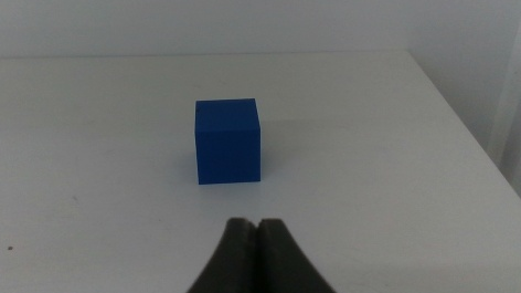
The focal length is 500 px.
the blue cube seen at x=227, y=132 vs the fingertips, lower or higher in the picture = higher
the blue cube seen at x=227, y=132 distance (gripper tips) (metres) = 0.26
